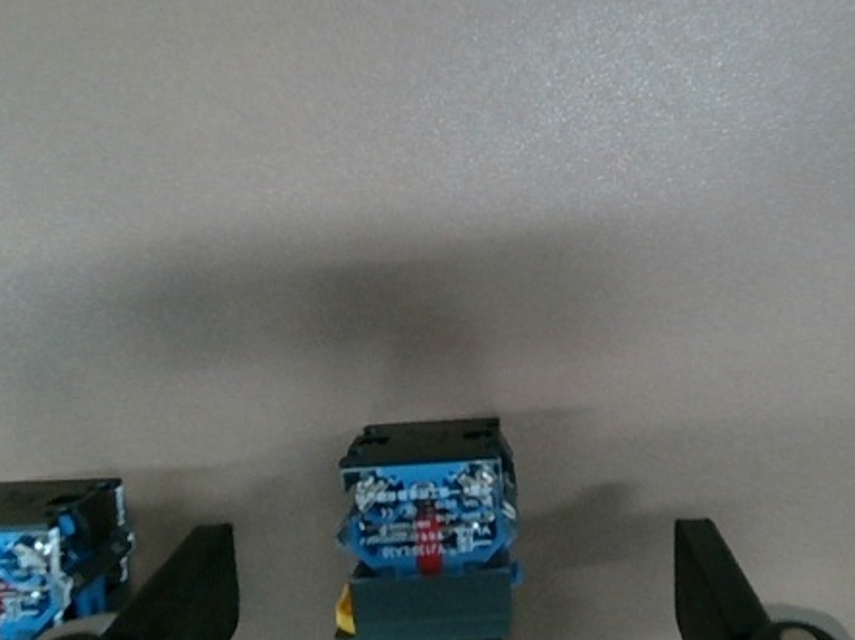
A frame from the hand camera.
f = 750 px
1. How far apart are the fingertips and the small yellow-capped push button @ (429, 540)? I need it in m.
0.010 meters.
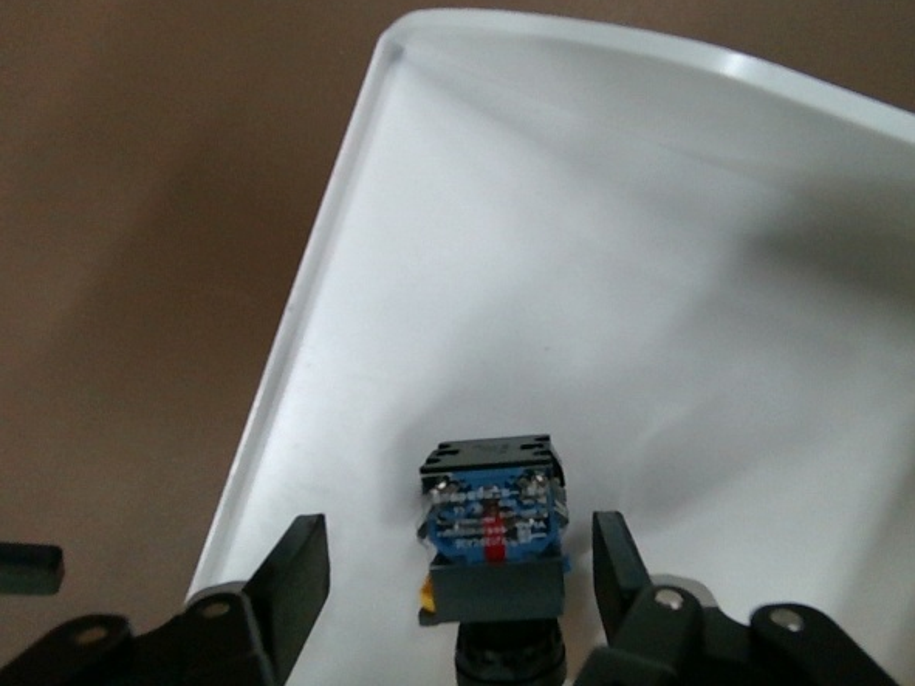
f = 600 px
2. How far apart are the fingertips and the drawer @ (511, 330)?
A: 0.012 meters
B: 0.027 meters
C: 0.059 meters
C: 0.059 meters
